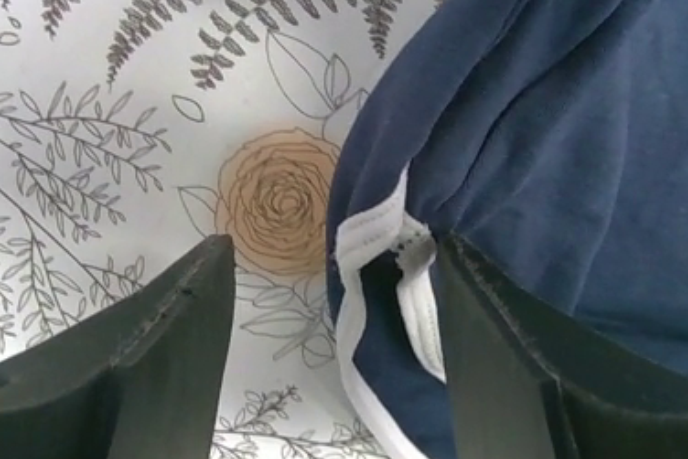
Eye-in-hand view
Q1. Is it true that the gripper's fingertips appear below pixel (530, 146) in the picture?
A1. Yes.

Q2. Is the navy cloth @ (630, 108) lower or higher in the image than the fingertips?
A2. The navy cloth @ (630, 108) is higher in the image.

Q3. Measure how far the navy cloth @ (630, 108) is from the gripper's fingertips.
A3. 8.3 centimetres in a straight line.

